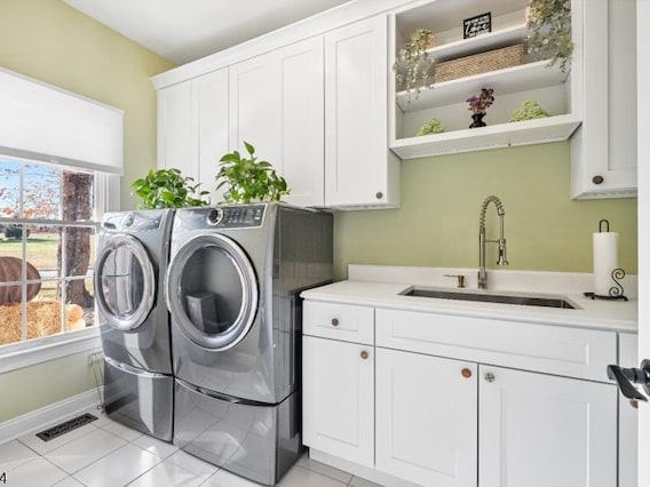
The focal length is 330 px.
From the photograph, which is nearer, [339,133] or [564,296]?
[564,296]

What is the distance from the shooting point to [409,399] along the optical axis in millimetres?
1488

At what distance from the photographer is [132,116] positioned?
8.55 ft

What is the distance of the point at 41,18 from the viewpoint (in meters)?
2.06

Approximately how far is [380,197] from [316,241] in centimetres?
48

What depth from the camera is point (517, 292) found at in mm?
1832

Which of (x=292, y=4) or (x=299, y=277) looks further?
(x=292, y=4)

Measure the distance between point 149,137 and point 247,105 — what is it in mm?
1057

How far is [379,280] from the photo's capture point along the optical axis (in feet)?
7.20

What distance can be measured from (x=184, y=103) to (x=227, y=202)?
1.20m

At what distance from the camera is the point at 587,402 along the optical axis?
3.93 feet

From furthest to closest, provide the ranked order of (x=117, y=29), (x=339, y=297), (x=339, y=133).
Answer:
(x=117, y=29), (x=339, y=133), (x=339, y=297)

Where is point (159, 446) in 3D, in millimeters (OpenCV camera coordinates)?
(-971, 1190, 1884)

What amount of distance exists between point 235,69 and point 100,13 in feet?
3.38

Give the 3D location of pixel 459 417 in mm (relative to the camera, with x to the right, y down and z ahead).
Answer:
(557, 727, 1390)

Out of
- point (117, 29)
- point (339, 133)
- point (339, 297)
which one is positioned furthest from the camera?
point (117, 29)

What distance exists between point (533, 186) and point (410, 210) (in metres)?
0.68

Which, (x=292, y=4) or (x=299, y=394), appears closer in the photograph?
(x=299, y=394)

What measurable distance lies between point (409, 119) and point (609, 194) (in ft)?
3.70

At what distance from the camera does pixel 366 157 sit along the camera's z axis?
1926 mm

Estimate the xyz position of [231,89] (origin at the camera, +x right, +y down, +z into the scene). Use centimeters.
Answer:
(-69, -113, 237)

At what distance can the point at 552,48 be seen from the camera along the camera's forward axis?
5.24 ft

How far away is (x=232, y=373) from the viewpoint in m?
1.66
